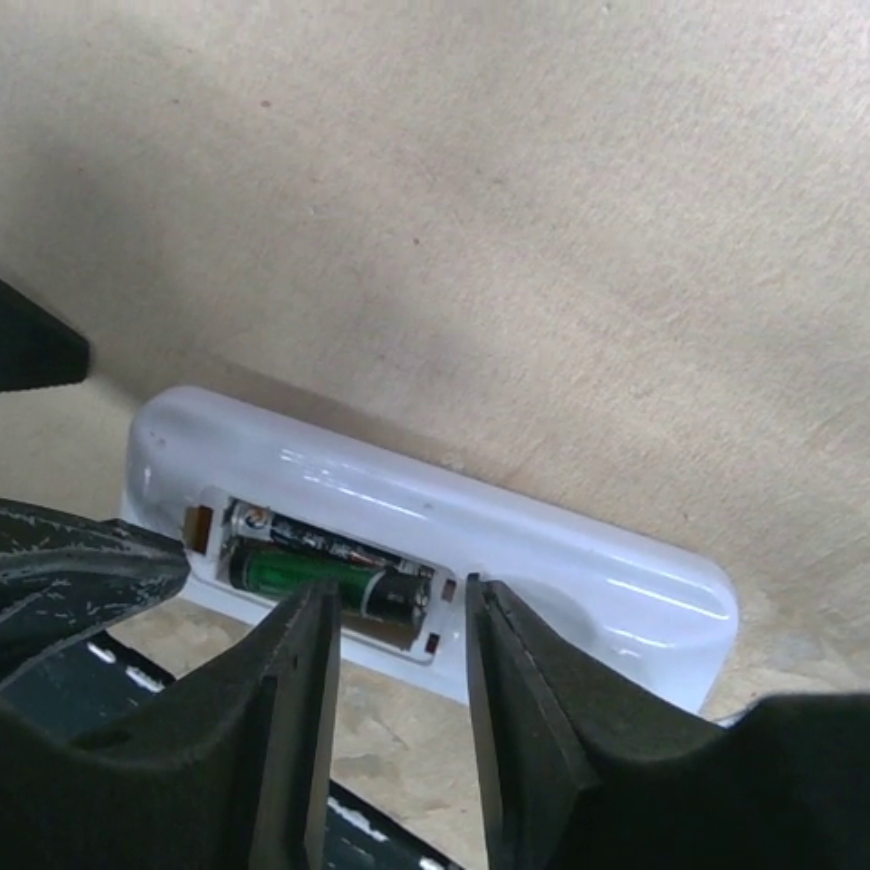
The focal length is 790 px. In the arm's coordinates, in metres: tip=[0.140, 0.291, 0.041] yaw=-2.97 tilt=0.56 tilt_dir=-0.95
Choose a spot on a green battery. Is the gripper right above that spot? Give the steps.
Green battery: pixel (385, 593)
Going straight down, the gripper lands at: (416, 562)
Gap right in the picture ≈ -0.007 m
Gap up in the picture ≈ -0.007 m
Picture right, in the arm's axes = (cos(yaw), sin(yaw)) = (cos(-2.97), sin(-2.97)) = (-0.985, -0.171)
Picture up, in the arm's axes = (-sin(yaw), cos(yaw)) = (0.171, -0.985)
Move = gap right * picture right + gap up * picture up = -0.007 * (-0.985, -0.171) + (-0.007) * (0.171, -0.985) = (0.006, 0.008) m
New position = tip + move = (0.140, 0.291) + (0.006, 0.008) = (0.146, 0.299) m
Distance to move = sqrt(0.006^2 + 0.008^2) = 0.010 m
Lined up (within 0.02 m)? 0.010 < 0.02, so yes
